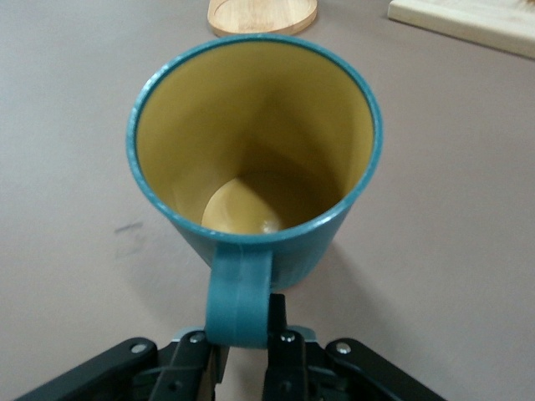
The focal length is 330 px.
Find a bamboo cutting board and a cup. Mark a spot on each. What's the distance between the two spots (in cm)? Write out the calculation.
Bamboo cutting board: pixel (498, 24), depth ≈ 31.0 cm
Cup: pixel (255, 133), depth ≈ 16.4 cm
Offset across the image ≈ 26.6 cm
Depth offset = 31.0 - 16.4 = 14.6 cm
Straight-line distance = √(offset across the image² + depth offset²) = √(26.6² + 14.6²) = 30.3 cm
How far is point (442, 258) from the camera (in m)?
0.191
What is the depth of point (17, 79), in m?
0.380
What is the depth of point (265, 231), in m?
0.182
